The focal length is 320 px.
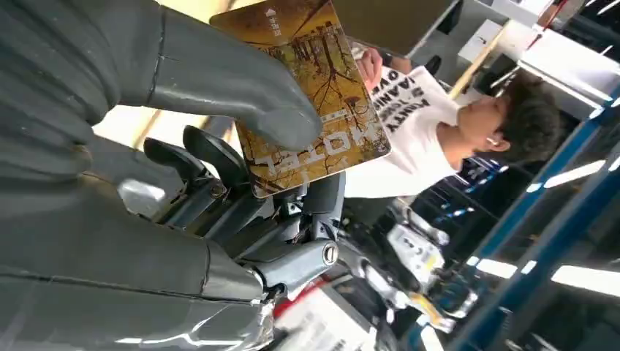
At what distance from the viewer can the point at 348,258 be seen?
77.89 inches

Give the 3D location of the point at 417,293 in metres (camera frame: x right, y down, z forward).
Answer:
(0.659, 0.713, 1.939)

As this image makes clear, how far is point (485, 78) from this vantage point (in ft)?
9.229

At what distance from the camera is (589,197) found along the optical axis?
3448 mm

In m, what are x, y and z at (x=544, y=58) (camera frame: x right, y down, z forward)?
(3.727, -1.911, 4.993)

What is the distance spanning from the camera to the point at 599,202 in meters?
3.461

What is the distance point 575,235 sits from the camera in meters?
3.503

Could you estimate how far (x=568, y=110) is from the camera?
5.000 metres

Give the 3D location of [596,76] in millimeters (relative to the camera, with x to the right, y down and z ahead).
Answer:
(4361, -1550, 4787)

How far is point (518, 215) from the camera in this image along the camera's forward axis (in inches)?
184.93

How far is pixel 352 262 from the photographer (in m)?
1.964

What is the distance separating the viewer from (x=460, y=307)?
1899mm
